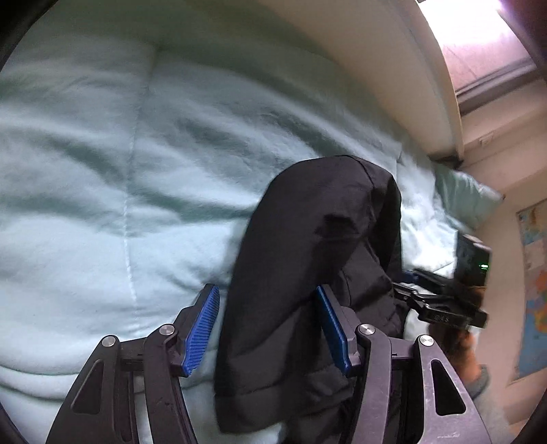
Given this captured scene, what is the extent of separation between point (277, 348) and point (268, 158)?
0.128 m

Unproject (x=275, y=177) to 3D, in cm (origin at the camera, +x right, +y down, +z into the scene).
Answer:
(0.3, -3.8, 15.0)

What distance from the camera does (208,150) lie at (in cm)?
11.8

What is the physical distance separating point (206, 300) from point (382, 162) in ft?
0.923

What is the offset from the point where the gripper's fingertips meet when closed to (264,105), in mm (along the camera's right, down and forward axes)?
(-5, -131, 12)

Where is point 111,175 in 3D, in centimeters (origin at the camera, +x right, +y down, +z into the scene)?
(-8.6, -2.9, 8.6)

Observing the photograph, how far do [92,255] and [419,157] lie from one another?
0.605m

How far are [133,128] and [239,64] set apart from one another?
0.098 metres

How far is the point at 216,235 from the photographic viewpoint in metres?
0.124

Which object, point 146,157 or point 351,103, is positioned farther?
point 351,103

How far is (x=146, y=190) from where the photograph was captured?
0.100m

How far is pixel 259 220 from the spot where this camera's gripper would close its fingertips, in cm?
4.1

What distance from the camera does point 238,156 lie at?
0.131 meters

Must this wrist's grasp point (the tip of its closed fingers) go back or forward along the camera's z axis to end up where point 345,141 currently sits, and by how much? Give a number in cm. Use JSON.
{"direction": "forward", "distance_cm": 7.4}

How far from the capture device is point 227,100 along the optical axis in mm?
124

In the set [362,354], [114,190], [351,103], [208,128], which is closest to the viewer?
[362,354]

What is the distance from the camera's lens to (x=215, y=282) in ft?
0.397

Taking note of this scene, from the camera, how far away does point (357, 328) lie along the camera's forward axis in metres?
0.074

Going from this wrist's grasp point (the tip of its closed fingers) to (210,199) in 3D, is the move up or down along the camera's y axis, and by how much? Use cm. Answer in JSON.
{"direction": "up", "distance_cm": 5.3}

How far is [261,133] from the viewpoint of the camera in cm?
14.2

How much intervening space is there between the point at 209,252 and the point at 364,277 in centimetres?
11.6

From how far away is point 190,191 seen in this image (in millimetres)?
114

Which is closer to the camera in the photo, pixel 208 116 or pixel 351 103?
pixel 208 116

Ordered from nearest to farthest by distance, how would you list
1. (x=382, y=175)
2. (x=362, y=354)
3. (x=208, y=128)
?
(x=362, y=354) → (x=208, y=128) → (x=382, y=175)

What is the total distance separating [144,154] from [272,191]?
3.44 inches

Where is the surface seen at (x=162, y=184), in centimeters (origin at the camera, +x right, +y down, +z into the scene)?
(-6.1, -2.5, 10.5)

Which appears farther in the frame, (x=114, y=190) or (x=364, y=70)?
(x=364, y=70)
